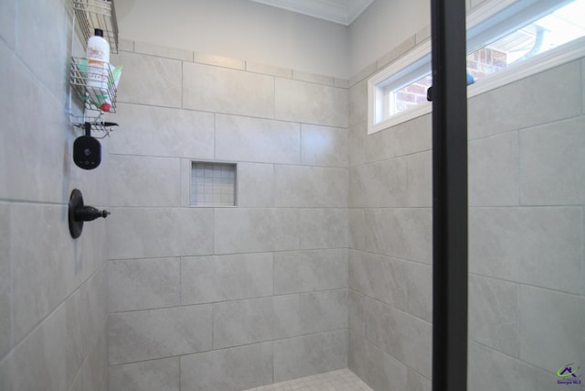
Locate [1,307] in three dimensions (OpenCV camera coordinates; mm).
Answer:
(-506, 194, 478)

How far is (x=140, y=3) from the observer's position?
1.68 m

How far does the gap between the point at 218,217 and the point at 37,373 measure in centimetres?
122

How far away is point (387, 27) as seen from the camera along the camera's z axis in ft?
6.02

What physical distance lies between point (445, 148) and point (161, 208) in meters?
1.63

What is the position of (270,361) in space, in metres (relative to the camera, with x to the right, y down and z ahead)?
(-0.15, 1.14, 1.90)

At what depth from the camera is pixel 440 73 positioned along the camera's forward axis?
1.55 ft

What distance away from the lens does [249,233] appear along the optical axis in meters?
1.88

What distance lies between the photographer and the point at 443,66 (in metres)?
0.47

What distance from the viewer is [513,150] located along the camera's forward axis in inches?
39.6

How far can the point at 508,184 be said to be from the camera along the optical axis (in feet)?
3.32

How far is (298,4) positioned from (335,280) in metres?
2.08

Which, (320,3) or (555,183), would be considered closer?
(555,183)

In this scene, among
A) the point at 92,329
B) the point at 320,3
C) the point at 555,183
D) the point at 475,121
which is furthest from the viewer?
the point at 320,3

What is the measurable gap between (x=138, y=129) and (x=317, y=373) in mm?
2063

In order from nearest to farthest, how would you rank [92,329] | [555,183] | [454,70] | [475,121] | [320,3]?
[454,70], [475,121], [555,183], [92,329], [320,3]

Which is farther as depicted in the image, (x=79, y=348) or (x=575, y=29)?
(x=79, y=348)

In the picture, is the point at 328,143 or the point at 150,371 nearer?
the point at 150,371

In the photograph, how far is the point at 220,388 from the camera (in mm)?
1774

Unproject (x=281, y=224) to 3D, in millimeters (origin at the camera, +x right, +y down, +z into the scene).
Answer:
(-82, 210, 1970)

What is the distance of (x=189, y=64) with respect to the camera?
1761 millimetres

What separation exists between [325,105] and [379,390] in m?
2.02

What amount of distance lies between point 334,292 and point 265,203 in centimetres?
87
